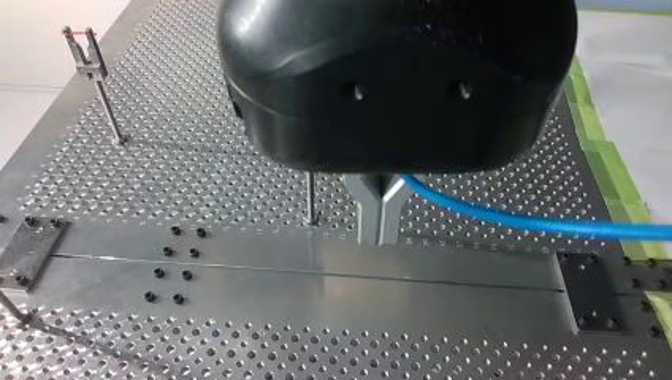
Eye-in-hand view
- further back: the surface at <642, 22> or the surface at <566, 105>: surface at <642, 22>
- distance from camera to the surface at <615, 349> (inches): 19
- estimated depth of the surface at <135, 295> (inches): 20
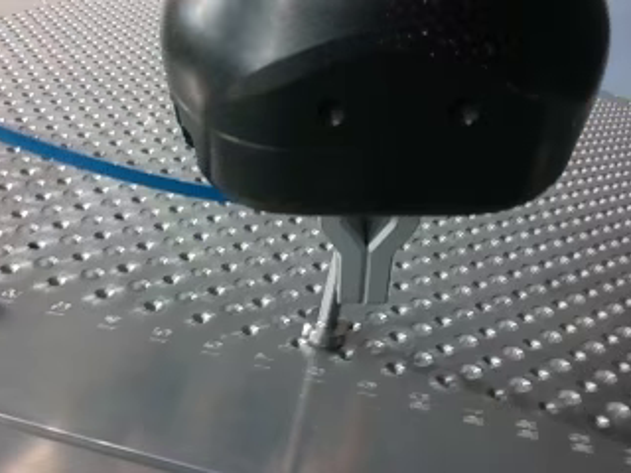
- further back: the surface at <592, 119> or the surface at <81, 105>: surface at <592, 119>
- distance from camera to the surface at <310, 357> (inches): 9
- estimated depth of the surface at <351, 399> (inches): 8
